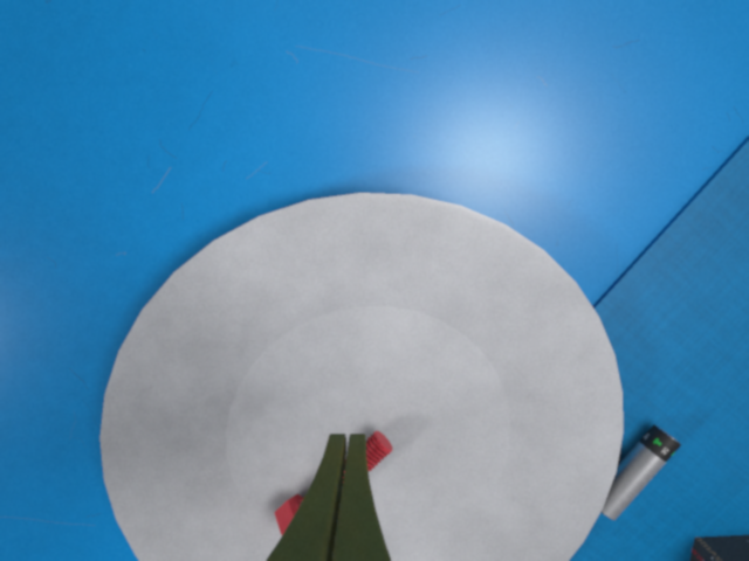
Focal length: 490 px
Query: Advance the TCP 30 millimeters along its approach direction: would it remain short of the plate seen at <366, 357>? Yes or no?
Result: Yes.
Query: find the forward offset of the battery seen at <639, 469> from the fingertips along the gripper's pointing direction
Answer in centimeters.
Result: Approximately 7.9 centimeters.
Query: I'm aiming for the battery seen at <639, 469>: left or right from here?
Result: Right.
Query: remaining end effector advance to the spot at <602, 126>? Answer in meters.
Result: Approximately 0.092 meters.
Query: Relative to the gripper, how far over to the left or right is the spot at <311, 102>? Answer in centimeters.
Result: Left by 1.8 centimeters.
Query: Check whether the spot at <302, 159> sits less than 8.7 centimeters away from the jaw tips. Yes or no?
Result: No.
